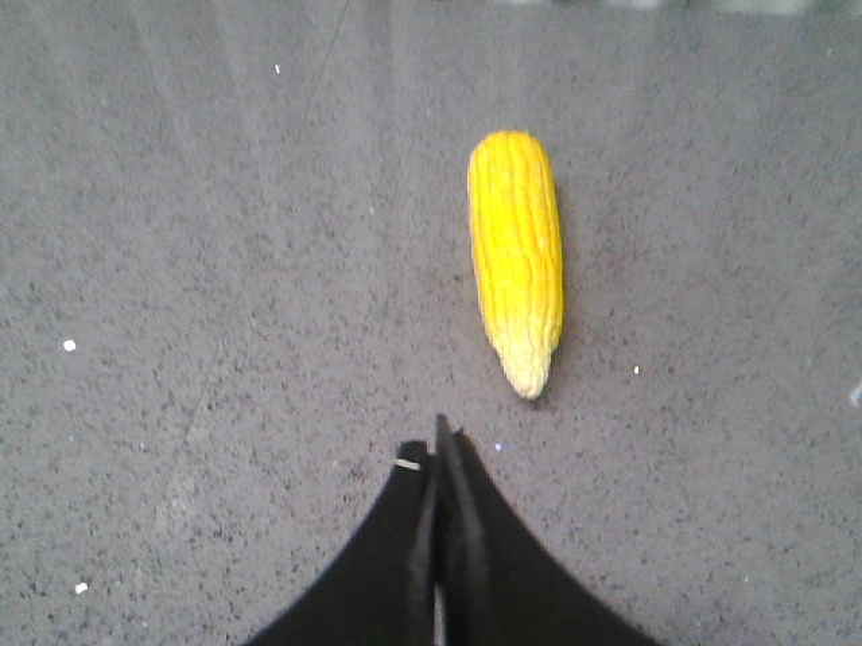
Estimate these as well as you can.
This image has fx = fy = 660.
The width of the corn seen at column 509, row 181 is 0.045 m.
